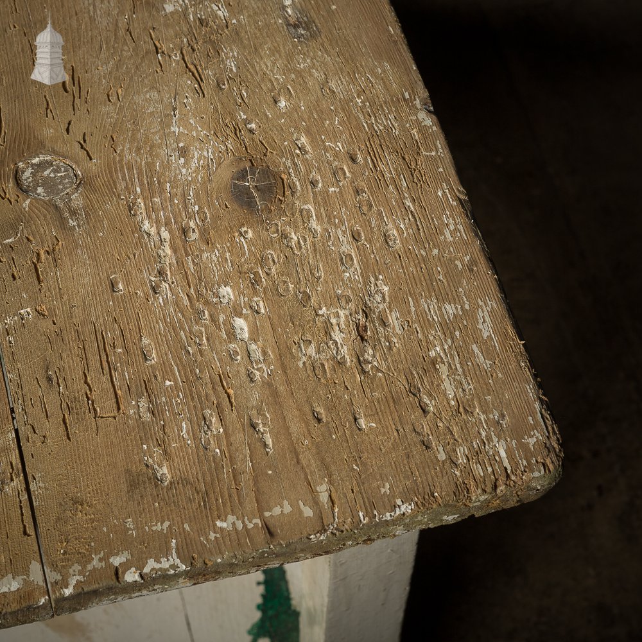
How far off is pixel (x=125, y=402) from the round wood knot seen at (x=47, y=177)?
around 10.1cm
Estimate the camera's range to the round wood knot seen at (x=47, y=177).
around 39.1cm
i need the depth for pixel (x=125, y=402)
around 36.2cm
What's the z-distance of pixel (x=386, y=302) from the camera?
around 37.7cm
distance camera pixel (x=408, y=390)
around 36.6cm
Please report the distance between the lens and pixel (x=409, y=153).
around 40.3cm
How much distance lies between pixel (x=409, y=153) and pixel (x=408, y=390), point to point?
around 10.4cm
